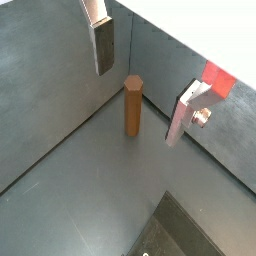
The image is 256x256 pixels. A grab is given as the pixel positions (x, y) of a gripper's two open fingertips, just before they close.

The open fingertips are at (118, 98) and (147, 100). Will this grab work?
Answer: Yes

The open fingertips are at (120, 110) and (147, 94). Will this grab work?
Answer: Yes

